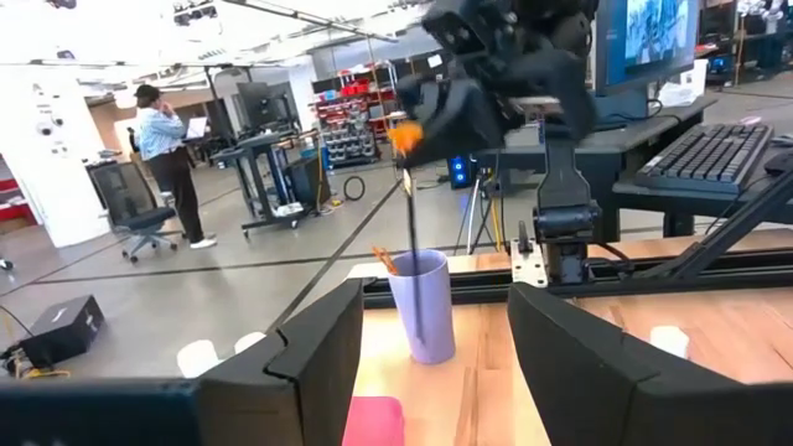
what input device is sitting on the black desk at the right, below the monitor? keyboard
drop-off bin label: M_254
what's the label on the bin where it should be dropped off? it's M_254
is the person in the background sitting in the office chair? no, they're standing up.
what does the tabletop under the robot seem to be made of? light wood
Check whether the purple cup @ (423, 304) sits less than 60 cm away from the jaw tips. yes
